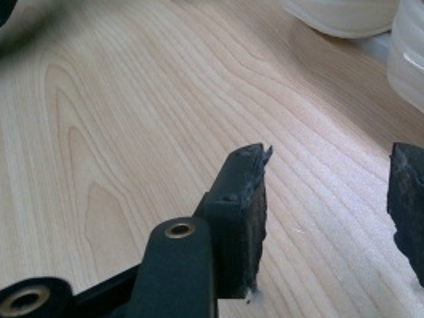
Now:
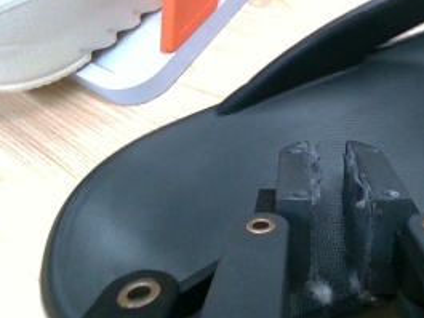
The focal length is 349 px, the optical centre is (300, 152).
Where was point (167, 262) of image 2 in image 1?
out of view
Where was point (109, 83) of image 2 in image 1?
out of view
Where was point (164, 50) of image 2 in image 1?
out of view
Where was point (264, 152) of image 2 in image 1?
out of view
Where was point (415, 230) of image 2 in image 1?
on the gripper
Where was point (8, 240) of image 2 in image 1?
out of view
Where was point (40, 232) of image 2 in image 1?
out of view
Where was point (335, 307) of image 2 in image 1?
out of view
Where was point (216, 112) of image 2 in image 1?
out of view
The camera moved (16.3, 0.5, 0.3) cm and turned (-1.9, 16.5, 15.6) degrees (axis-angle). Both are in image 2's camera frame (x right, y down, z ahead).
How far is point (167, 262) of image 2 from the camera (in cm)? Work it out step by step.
In image 1: out of view, so can't triangulate
Estimated depth ≈ 10.1 cm
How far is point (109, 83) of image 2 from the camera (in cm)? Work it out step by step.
In image 1: out of view, so can't triangulate
Estimated depth ≈ 16.3 cm
